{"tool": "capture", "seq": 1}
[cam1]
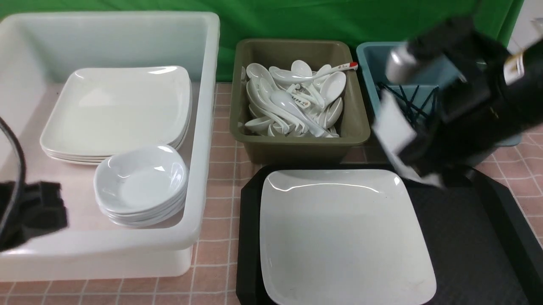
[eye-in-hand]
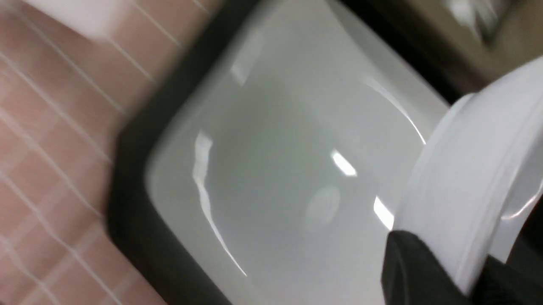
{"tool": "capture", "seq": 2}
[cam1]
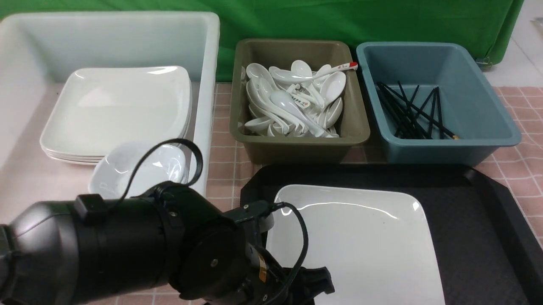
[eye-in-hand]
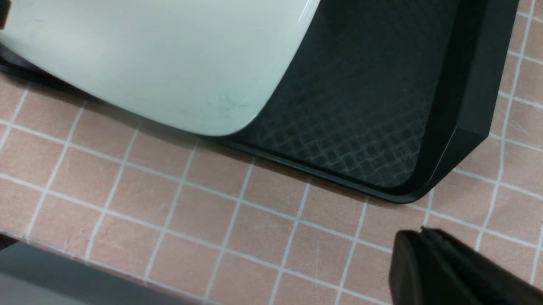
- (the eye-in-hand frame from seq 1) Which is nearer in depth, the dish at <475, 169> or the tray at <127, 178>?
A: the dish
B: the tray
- A
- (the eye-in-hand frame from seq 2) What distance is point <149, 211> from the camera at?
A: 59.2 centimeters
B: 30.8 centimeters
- B
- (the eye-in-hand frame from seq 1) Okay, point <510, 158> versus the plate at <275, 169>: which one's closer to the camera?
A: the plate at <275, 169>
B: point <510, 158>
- B
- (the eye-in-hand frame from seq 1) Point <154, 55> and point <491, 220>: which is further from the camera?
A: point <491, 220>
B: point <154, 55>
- B
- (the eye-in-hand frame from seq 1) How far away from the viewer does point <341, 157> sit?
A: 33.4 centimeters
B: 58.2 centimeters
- A
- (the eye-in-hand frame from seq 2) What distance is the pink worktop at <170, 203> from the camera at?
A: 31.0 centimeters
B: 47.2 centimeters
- A
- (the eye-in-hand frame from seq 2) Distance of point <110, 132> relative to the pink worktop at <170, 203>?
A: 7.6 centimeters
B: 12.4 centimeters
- A
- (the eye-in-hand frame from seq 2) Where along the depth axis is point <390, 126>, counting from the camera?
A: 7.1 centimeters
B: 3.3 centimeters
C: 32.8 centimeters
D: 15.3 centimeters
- C
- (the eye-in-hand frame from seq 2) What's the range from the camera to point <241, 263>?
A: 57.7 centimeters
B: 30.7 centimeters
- B
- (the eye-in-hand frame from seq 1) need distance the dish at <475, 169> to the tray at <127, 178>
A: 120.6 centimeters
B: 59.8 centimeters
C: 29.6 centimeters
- C
